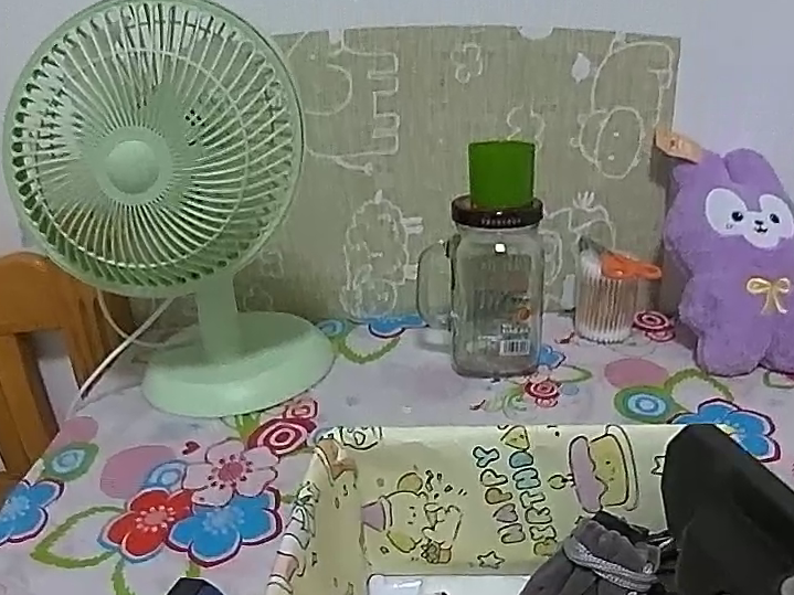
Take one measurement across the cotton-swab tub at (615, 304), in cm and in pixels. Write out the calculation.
Physical size ≈ 7.0 cm
Edge pixels: (575, 287), (646, 309)
Apparent size = √((646 − 575)² + (309 − 287)²) = 74 px
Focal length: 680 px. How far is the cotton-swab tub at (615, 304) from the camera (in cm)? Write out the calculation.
Distance from the camera = focal length × physical size ÷ apparent size = 680 × 7.0 ÷ 74 = 64.3 cm
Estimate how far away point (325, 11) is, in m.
0.530
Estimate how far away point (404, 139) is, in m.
0.599
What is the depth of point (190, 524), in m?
0.392
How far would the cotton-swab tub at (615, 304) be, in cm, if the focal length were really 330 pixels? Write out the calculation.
Distance from the camera = focal length × physical size ÷ apparent size = 330 × 7.0 ÷ 74 = 31.2 cm
